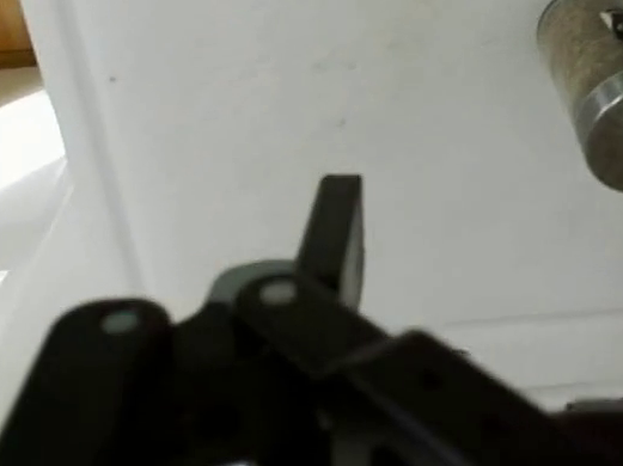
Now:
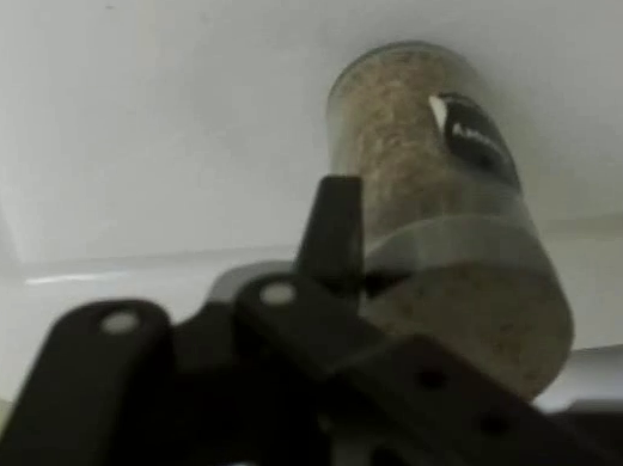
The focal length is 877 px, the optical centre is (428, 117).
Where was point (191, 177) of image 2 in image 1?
hidden
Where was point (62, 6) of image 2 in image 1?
[191, 217]
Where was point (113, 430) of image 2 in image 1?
on the gripper
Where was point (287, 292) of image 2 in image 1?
on the gripper
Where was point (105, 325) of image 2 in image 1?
on the gripper
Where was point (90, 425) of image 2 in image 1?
on the gripper
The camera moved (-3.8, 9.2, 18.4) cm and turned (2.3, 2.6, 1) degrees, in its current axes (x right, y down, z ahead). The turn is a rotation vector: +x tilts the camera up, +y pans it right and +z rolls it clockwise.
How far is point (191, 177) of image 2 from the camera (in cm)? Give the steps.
Same point in image 1: hidden, so can't triangulate
Estimated depth ≈ 24.5 cm
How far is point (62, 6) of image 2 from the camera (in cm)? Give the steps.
Same point in image 1: (191, 217)
Lens distortion: small
Corrected for the turn = (191, 217) rotated by (-2.3, -2.6, -1) degrees = (148, 259)
Shift in y = 259 - 6 = 253 px
Pixels from centre = 259 - 117 = 142 px
Depth = (focal length * move down - pixels from centre * move ahead) / shift = (877 * 9.2 - 142 * 18.4) / 253 = (8068.4 - 2612.8) / 253 = 5455.6 / 253 = 21.6 cm
